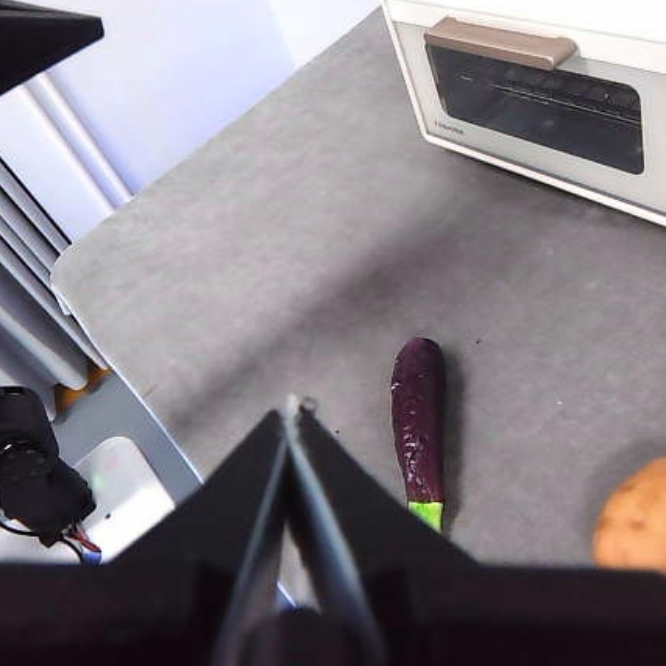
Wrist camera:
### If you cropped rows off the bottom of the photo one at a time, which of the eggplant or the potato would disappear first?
the potato

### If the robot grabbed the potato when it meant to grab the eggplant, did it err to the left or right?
right

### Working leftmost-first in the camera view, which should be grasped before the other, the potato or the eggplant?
the eggplant

